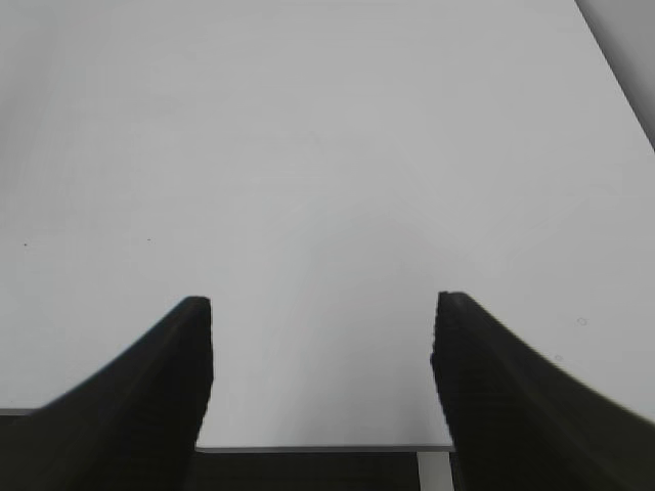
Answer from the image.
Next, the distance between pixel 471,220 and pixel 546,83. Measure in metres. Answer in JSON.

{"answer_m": 0.213}

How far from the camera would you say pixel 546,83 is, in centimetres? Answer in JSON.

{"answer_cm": 54.2}

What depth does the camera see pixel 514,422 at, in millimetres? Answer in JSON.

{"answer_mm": 78}

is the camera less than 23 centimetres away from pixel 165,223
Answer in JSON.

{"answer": false}

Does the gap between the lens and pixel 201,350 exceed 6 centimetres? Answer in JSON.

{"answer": true}

